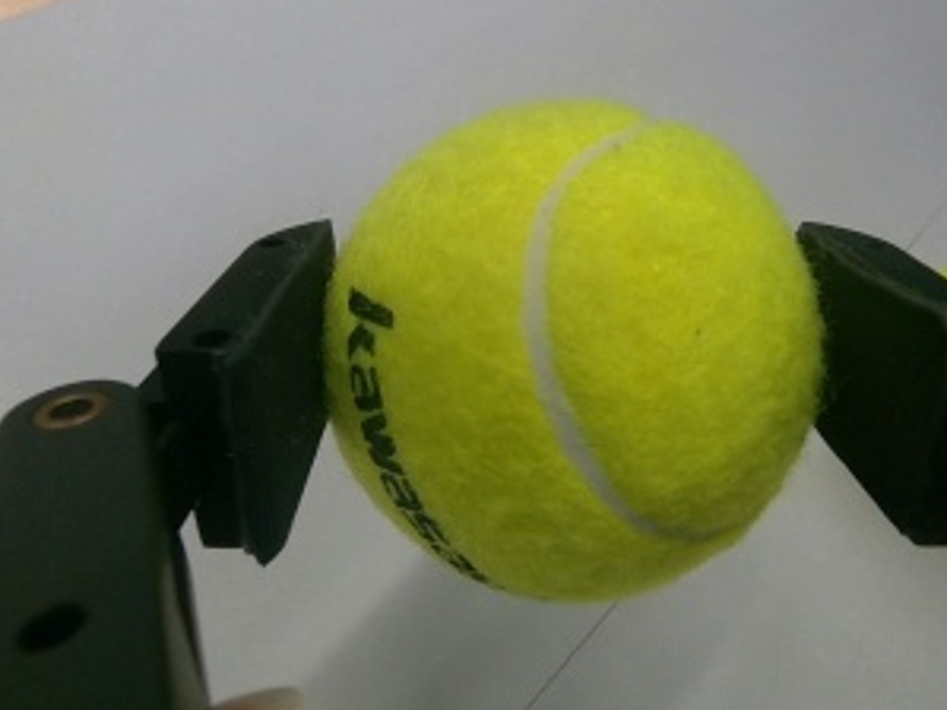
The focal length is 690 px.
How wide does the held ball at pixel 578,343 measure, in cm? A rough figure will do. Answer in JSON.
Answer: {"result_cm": 7}
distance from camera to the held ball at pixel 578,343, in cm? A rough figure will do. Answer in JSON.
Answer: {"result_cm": 8}
